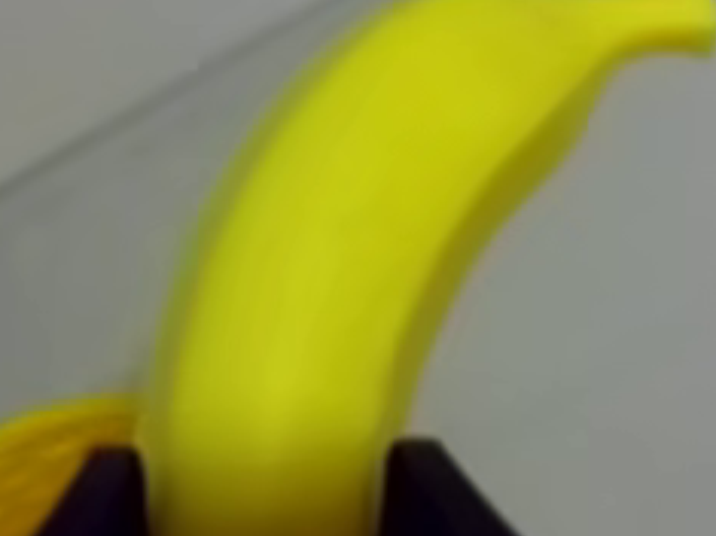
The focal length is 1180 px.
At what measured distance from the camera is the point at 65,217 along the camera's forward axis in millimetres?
551

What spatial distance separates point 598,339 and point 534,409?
4.0 centimetres

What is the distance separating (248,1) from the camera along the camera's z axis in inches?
21.09

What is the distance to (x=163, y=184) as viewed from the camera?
0.548 meters

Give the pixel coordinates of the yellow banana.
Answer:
(354, 290)

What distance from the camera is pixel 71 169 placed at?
1.832 feet

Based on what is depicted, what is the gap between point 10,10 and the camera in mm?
468

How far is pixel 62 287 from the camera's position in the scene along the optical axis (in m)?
0.541

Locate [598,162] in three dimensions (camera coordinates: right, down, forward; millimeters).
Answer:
(107, -46, 515)

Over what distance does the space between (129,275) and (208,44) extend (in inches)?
4.55

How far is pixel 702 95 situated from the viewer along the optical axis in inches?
20.27

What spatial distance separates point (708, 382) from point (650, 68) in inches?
5.69

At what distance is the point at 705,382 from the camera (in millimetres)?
480

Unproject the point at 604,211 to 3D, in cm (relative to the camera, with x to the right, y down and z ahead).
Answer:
(10.8, -2.4, 50.8)

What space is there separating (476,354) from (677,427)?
0.092 meters
